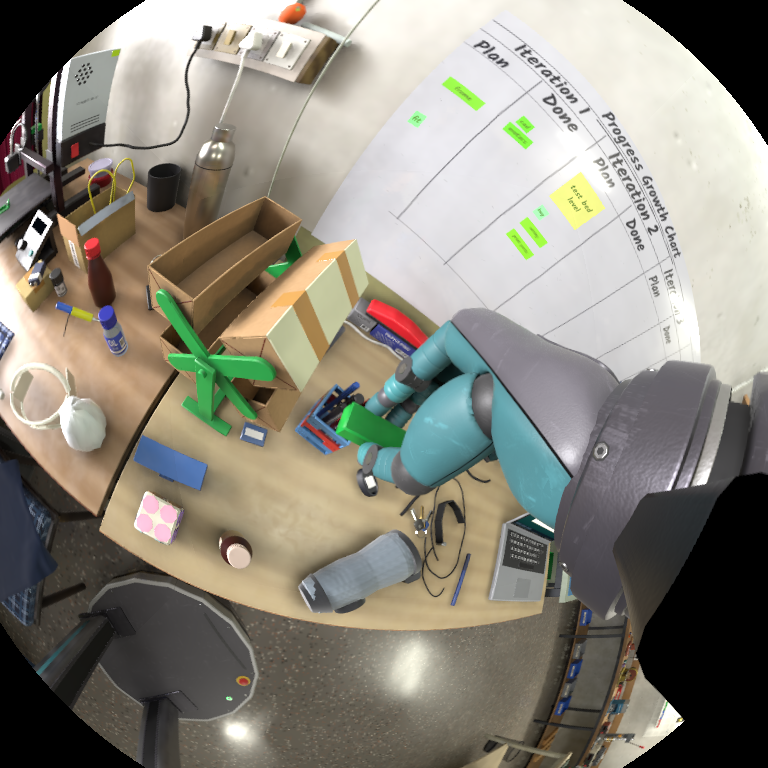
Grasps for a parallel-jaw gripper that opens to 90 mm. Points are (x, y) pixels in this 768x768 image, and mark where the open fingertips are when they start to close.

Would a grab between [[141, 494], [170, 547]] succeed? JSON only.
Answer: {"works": true}

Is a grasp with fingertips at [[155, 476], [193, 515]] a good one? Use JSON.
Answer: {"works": false, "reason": "slips"}

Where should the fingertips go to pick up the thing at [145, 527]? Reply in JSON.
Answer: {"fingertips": [[137, 504], [185, 529]]}

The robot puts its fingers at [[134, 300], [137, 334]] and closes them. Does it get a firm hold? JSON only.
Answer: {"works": false, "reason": "misses"}

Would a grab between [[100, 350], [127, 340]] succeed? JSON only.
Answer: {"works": false, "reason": "misses"}

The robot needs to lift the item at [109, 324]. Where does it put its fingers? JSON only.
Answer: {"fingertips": [[98, 333], [122, 318]]}

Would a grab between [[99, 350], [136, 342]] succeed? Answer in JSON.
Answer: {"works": true}

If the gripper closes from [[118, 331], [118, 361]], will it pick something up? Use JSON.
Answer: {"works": false, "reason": "blocked"}

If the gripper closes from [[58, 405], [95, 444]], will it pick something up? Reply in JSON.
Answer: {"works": true}

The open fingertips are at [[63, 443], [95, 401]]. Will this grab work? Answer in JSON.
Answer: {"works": true}

